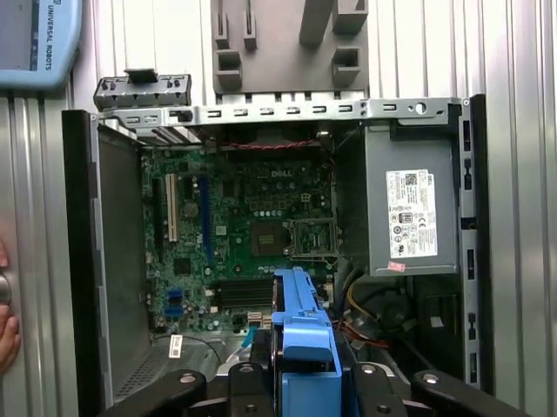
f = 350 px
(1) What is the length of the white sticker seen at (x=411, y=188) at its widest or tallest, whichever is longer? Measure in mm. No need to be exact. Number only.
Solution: 78
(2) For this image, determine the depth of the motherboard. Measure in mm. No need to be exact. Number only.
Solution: 445
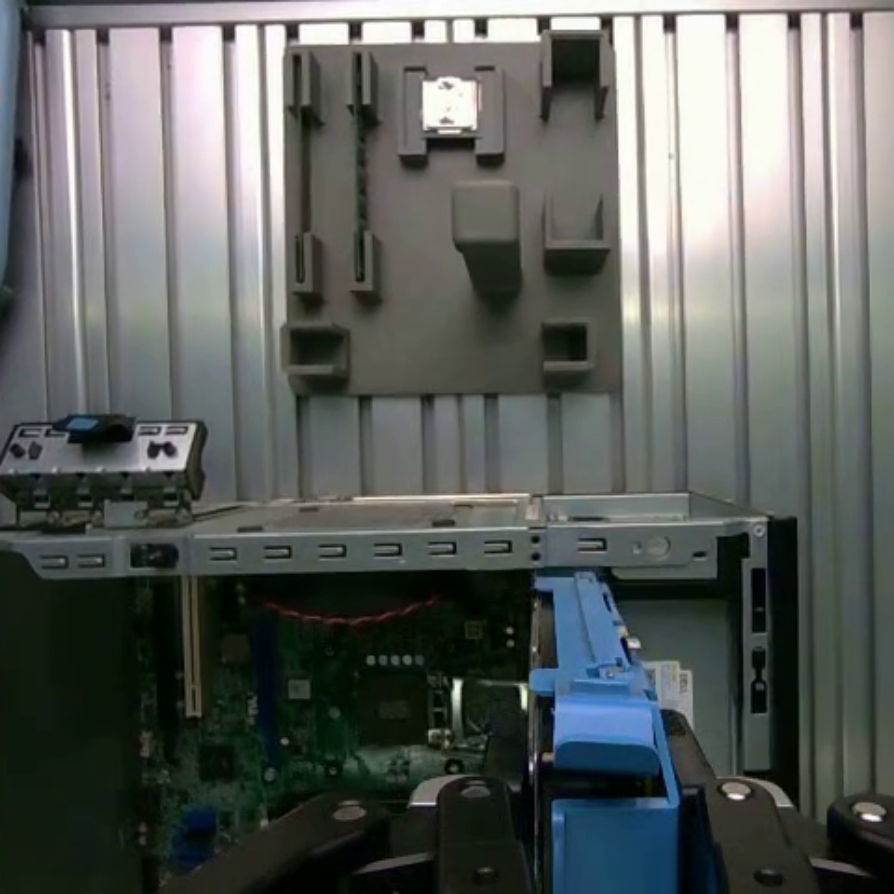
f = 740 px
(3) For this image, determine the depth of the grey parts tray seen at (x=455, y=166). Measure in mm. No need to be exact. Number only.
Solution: 455
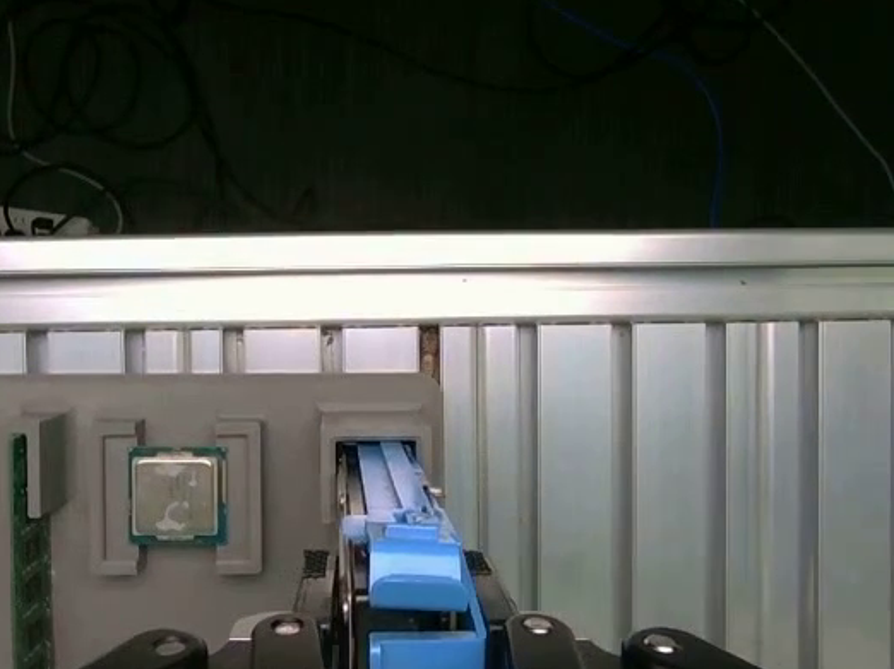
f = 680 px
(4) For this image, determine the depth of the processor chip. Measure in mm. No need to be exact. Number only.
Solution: 255
